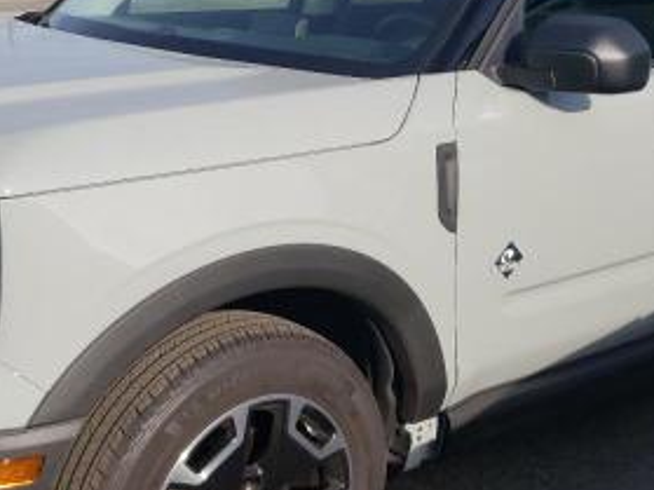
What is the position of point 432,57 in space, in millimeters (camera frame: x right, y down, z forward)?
(245, -439, 2821)

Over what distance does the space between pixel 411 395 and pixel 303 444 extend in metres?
0.37

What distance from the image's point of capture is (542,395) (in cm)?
321

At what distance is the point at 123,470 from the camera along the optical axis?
2.28 meters

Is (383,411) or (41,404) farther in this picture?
(383,411)

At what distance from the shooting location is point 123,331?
225 centimetres

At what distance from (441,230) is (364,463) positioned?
0.56 m

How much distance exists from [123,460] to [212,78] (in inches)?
36.0

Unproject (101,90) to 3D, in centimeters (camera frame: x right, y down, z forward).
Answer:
(-48, -33, 255)

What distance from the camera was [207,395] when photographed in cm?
237

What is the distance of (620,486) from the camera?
380cm

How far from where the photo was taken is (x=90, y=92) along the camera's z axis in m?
2.53

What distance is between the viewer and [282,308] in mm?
2739

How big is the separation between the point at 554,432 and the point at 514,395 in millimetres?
1095

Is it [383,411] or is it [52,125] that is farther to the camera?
[383,411]

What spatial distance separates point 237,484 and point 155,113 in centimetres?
80

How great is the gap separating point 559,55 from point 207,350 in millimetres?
1063

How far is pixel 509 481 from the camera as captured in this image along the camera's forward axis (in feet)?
12.4

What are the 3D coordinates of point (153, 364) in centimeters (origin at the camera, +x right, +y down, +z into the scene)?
(-34, 23, 234)

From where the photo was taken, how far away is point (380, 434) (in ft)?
9.08
